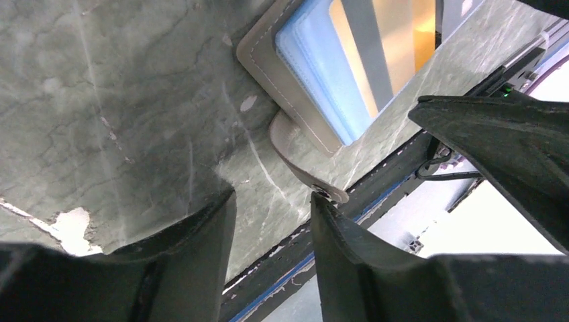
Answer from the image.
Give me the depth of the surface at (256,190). 16.3 cm or so.
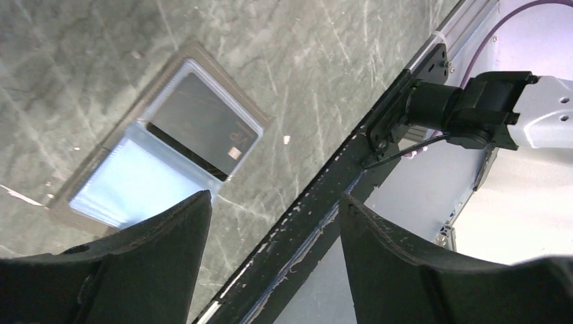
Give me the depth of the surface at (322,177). 37.0 cm or so.
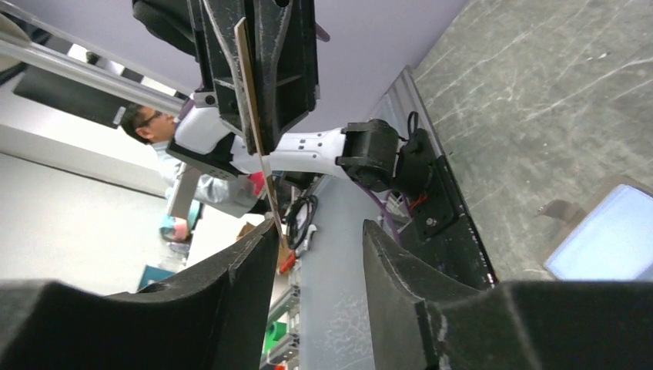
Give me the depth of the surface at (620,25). 33.6 cm or so.
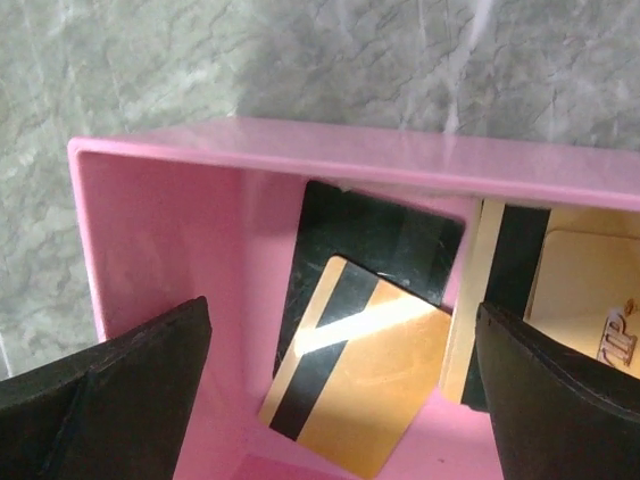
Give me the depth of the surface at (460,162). 10.1 cm or so.
